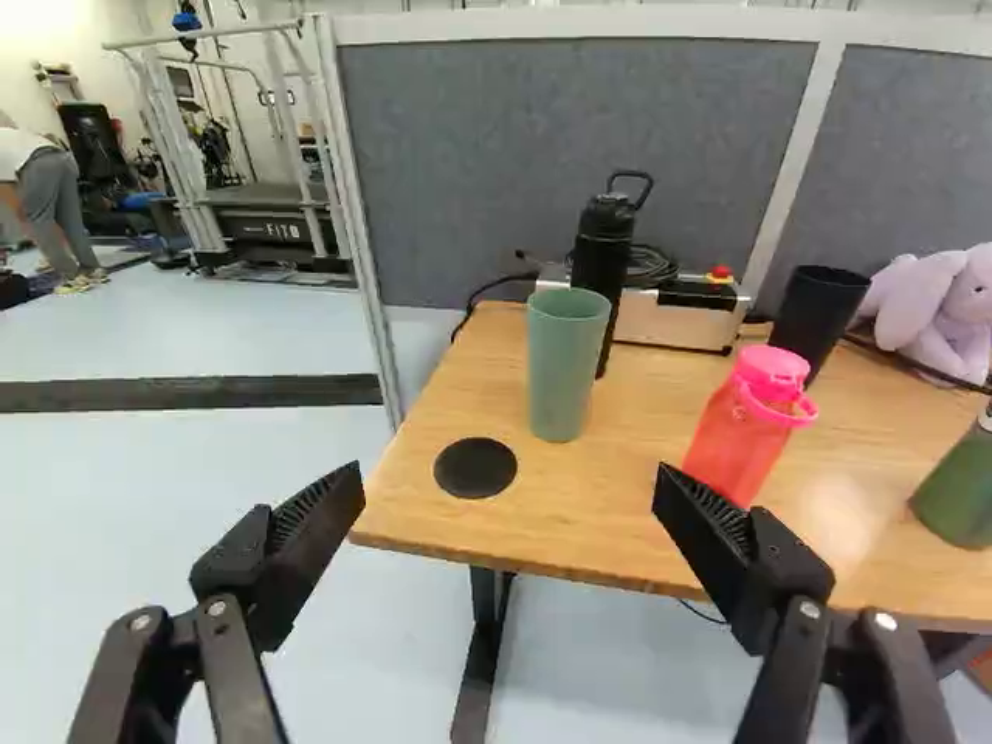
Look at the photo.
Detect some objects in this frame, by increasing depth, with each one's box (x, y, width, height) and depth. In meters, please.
- pink water bottle: [682, 344, 136, 164], 0.296 m
- green cup: [527, 288, 84, 154], 0.359 m
- black round coaster: [434, 437, 84, 62], 0.416 m
- black water bottle: [570, 170, 84, 208], 0.466 m
- black cup: [769, 265, 102, 119], 0.470 m
- metal power supply box: [535, 265, 215, 88], 0.606 m
- red emergency stop button: [705, 265, 28, 19], 0.645 m
- treadmill: [195, 183, 155, 91], 2.690 m

